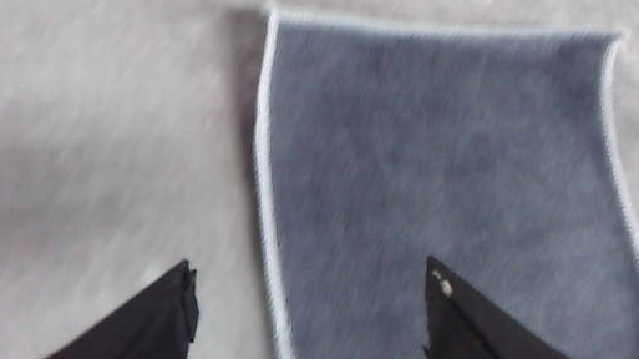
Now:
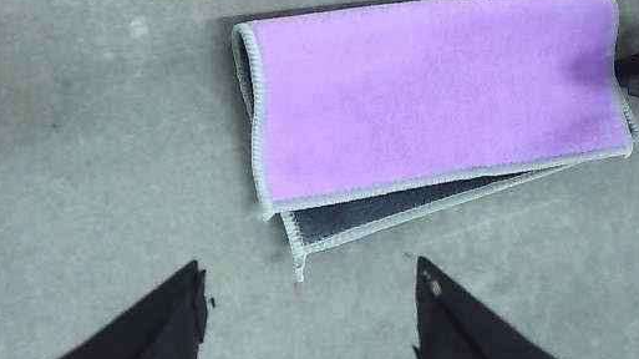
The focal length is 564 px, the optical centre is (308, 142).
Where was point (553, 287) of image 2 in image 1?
out of view
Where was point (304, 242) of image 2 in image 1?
out of view
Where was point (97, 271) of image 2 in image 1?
out of view
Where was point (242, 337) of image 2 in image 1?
out of view
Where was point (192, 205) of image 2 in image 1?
out of view
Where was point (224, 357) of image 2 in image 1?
out of view
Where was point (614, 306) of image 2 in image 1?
out of view
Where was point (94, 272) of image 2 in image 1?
out of view
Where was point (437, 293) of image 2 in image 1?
on the gripper
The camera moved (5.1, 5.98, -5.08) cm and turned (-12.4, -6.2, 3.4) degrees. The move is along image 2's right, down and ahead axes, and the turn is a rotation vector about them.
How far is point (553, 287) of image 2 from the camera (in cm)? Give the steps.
Match in image 1: out of view, so can't triangulate
Depth: about 36.0 cm
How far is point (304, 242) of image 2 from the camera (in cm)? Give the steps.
Match in image 1: out of view, so can't triangulate
Depth: about 28.8 cm
